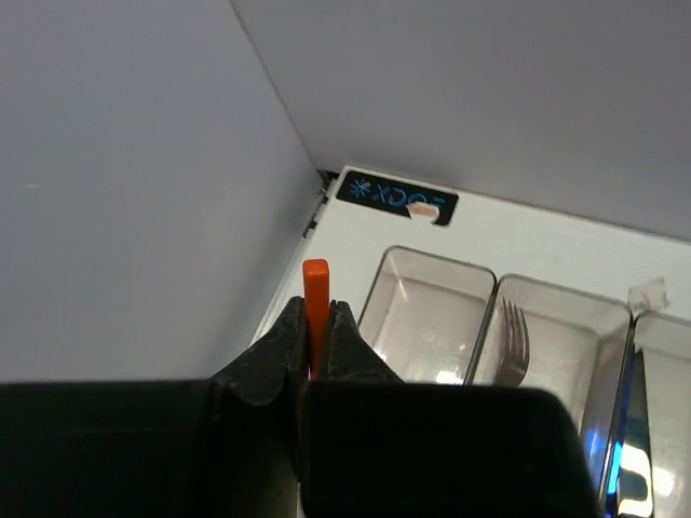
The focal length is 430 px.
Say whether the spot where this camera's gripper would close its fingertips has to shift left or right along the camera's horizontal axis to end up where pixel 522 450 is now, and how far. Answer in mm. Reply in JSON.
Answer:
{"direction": "right", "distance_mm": 19}

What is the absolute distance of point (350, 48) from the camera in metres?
0.274

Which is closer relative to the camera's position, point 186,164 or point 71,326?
point 71,326

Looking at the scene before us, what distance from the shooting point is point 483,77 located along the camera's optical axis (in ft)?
0.831

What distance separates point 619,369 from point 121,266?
30.5cm

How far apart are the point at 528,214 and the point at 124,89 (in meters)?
0.303

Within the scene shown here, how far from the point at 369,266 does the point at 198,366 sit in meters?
0.167

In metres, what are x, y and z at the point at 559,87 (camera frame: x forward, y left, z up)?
(0.239, -0.127, 0.100)

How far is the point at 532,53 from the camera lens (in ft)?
0.741

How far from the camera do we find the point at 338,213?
394 mm

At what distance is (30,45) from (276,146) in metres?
0.203

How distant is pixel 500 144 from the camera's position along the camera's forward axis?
0.300 m

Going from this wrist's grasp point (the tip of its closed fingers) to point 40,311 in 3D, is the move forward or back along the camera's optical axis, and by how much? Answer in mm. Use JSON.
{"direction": "forward", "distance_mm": 70}

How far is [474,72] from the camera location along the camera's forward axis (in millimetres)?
253

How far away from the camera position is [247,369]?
85 millimetres

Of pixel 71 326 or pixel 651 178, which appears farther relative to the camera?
pixel 651 178

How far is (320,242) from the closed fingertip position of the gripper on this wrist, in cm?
24.1

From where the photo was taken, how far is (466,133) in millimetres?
303

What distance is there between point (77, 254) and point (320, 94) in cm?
20.6

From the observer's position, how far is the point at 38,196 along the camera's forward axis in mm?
202

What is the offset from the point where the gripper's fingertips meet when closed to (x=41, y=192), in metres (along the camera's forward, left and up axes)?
(0.054, 0.138, 0.051)

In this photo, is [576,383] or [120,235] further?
[576,383]

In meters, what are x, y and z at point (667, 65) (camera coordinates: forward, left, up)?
(0.204, -0.160, 0.096)

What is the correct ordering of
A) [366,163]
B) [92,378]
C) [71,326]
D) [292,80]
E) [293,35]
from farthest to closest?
[366,163], [292,80], [293,35], [92,378], [71,326]

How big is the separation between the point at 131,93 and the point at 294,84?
0.135m

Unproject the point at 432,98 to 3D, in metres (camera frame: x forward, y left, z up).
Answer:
(0.286, -0.064, 0.111)

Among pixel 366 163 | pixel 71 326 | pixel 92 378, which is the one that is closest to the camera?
pixel 71 326
